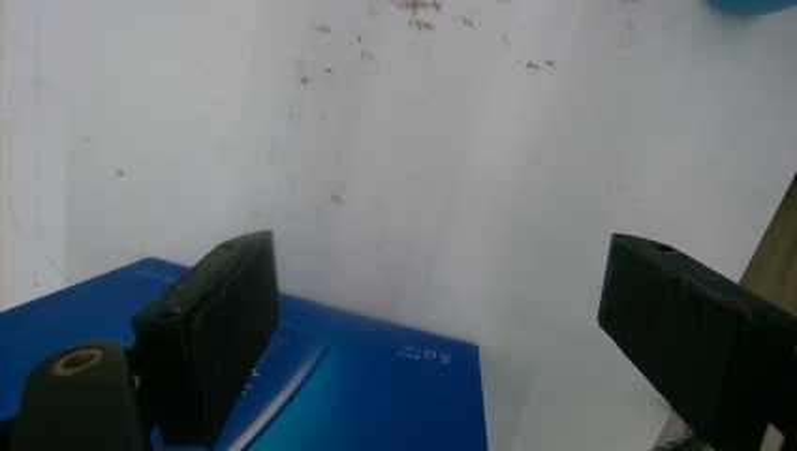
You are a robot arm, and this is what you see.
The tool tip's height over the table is 15 cm.
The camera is 26 cm above the table.
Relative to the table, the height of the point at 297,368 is 8 cm.
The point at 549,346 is 0 cm above the table.
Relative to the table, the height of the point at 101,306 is 7 cm.
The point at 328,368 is 7 cm above the table.
